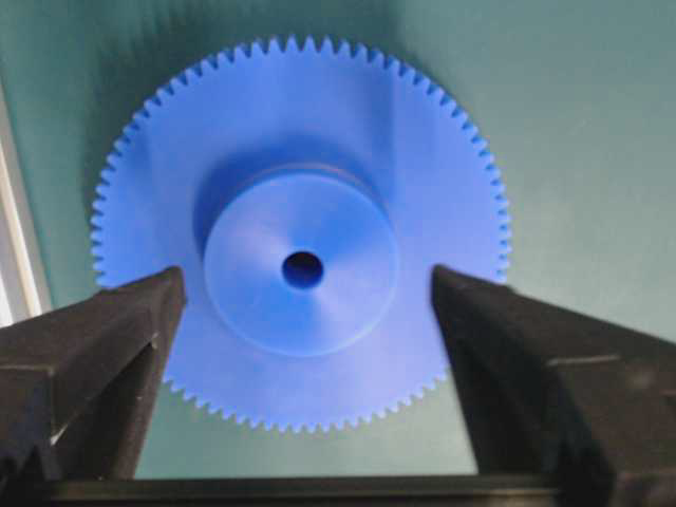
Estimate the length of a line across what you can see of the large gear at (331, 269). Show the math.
Actual size: about 12.5 cm
Opposite edges: (192, 67), (418, 395)
Size in pixels = sqrt((418 - 192)^2 + (395 - 67)^2) = 398 px
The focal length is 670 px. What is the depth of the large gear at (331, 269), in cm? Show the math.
Distance from the camera = focal length * actual size / size in pixels = 670 * 12.5 / 398 = 21.0 cm
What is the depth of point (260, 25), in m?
0.191
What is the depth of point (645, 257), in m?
0.221
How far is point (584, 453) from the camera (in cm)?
8.8
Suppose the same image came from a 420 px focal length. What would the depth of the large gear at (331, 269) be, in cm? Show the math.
Distance from the camera = focal length * actual size / size in pixels = 420 * 12.5 / 398 = 13.2 cm
